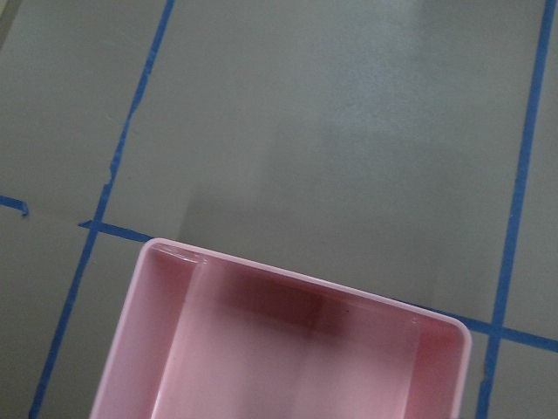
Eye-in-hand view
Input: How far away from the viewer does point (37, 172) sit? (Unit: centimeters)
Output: 47.7 cm.
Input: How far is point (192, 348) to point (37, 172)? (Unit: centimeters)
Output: 28.2 cm.
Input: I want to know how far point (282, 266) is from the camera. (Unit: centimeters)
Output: 41.0 cm.
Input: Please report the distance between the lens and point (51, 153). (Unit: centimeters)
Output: 48.0 cm.
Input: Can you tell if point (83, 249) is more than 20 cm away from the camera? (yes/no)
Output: Yes.
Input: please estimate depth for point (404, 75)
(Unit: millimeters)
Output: 437 mm.
